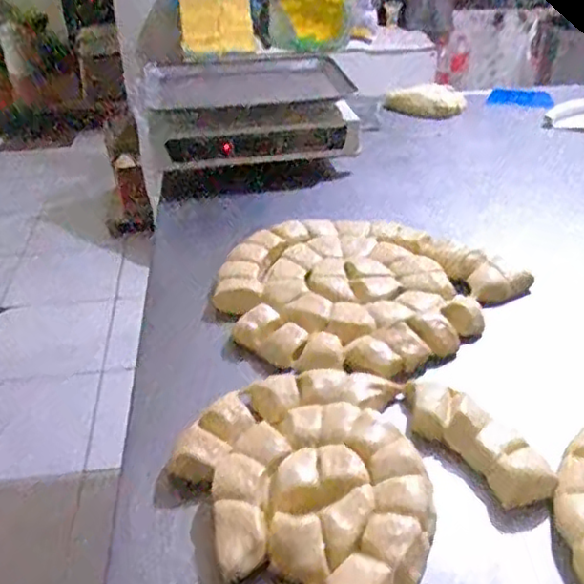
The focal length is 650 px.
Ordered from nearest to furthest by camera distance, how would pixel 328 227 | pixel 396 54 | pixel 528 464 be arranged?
pixel 528 464, pixel 328 227, pixel 396 54

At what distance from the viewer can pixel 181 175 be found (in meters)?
0.960

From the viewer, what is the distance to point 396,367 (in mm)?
624

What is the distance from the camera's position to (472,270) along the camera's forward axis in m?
0.749

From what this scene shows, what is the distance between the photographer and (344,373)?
592 millimetres

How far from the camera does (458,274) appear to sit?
75.8 centimetres

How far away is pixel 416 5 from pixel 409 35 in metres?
0.121

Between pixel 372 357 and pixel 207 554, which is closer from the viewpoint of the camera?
pixel 207 554

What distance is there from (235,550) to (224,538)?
11 mm

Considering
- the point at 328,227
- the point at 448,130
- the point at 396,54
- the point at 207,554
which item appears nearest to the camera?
the point at 207,554

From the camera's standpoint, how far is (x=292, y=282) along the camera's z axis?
727 mm

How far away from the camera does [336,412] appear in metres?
0.549

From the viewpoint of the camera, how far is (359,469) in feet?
1.625

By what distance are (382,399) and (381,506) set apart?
0.134 metres

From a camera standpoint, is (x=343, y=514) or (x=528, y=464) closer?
(x=343, y=514)

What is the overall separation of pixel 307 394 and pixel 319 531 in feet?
0.467

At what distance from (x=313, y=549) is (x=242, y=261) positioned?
1.278ft

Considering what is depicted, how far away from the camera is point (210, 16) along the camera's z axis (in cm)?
253.1

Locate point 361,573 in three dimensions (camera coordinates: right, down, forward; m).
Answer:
(0.045, 0.184, 0.419)

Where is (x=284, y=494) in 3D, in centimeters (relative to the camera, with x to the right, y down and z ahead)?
(-0.5, 15.1, 48.0)

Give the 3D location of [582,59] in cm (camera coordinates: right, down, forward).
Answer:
(102.1, -81.6, 230.1)

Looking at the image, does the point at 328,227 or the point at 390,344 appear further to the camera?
the point at 328,227

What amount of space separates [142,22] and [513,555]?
2.630 m
